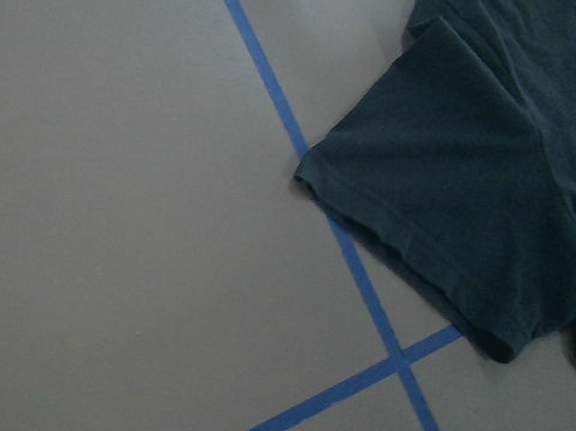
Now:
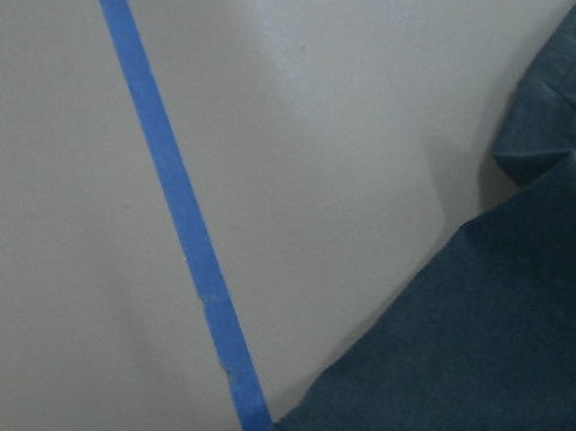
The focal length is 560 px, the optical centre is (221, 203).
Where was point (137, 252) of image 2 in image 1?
[240, 78]
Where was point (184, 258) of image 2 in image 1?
[262, 80]
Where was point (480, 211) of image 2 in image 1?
[401, 54]
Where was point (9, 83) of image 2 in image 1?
[168, 3]
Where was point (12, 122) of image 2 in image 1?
[173, 20]
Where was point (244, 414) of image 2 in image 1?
[296, 146]
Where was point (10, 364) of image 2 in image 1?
[191, 126]
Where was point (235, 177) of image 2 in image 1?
[281, 43]
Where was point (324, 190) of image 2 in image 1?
[325, 48]
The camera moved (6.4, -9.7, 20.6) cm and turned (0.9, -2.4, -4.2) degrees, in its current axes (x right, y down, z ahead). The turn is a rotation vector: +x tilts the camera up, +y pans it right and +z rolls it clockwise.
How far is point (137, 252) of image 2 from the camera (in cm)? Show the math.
Match in image 1: (240, 78)
Lens distortion: small
Without the rotation = (240, 78) rotated by (-0.9, 2.4, 4.2) degrees = (272, 89)
Parallax in y = 89 - 252 = -163 px
Pixels from centre = 89 - 203 = -114 px
Depth = (focal length * move down - pixels from centre * move ahead) / parallax = (560 * (-9.7) - (-114) * 20.6) / (-163) = (-5432 - (-2348.4)) / (-163) = -3083.6 / (-163) = 18.9 cm
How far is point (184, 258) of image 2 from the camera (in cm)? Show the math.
Match in image 1: (262, 80)
Lens distortion: small
Without the rotation = (262, 80) rotated by (-0.9, 2.4, 4.2) degrees = (294, 93)
Parallax in y = 93 - 258 = -165 px
Pixels from centre = 93 - 203 = -110 px
Depth = (focal length * move down - pixels from centre * move ahead) / parallax = (560 * (-9.7) - (-110) * 20.6) / (-165) = (-5432 - (-2266)) / (-165) = -3166 / (-165) = 19.2 cm
